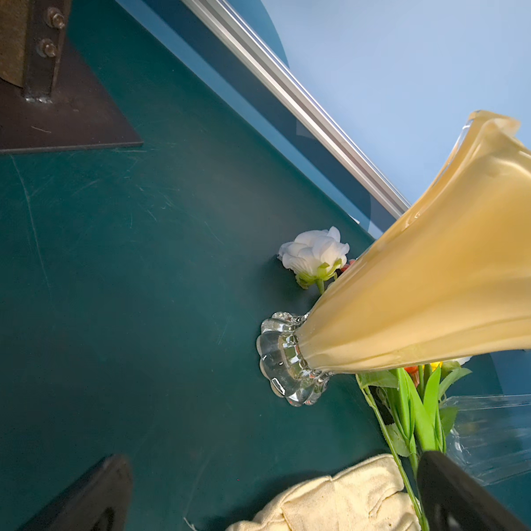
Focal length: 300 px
Q1. Depth to the white rose at (313, 255), please.
A. 24 inches
B. 12 inches
C. 6 inches
D. 3 inches
A1. B

Q2. right of the claw: the white rose at (313, 255)?
A. No
B. Yes
A2. B

